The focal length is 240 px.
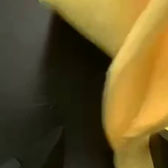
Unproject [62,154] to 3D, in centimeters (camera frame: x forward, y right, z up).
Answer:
(9.5, -0.9, -2.9)

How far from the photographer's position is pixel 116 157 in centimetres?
10.7

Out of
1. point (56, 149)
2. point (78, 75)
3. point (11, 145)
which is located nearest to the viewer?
point (56, 149)

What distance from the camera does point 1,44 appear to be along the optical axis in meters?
0.153

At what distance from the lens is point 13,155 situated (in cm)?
10.8

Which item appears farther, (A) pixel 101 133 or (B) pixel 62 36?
(B) pixel 62 36

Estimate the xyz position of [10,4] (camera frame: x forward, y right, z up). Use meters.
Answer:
(0.181, -0.055, 0.060)

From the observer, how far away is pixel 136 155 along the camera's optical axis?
0.106 m

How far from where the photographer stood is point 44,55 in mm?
151

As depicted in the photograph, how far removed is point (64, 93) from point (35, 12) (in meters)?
0.077

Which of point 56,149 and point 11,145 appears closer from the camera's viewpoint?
point 56,149

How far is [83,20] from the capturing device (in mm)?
124

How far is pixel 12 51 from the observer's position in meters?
0.151

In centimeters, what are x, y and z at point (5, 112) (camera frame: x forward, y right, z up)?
(12.3, -4.1, -1.5)

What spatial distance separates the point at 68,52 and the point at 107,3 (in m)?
0.047

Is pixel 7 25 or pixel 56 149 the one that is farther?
pixel 7 25

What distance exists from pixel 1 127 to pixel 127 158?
6.3 cm

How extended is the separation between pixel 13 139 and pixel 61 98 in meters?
0.034

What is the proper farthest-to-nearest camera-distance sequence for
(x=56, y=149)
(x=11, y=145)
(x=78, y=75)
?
(x=78, y=75) > (x=11, y=145) > (x=56, y=149)

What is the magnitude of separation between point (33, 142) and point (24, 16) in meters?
0.098

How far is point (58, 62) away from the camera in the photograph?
0.148 m

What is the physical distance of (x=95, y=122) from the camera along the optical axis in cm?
12.4

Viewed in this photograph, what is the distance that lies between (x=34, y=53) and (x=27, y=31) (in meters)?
0.021
